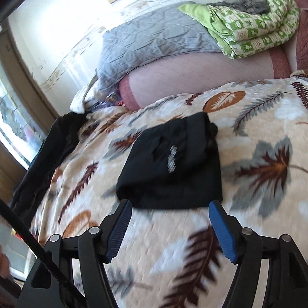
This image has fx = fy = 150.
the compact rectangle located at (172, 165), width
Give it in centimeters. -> 17.4
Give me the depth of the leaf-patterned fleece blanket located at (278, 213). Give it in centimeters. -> 14.9
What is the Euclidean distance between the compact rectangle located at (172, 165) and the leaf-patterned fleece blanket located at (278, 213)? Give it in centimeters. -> 17.5
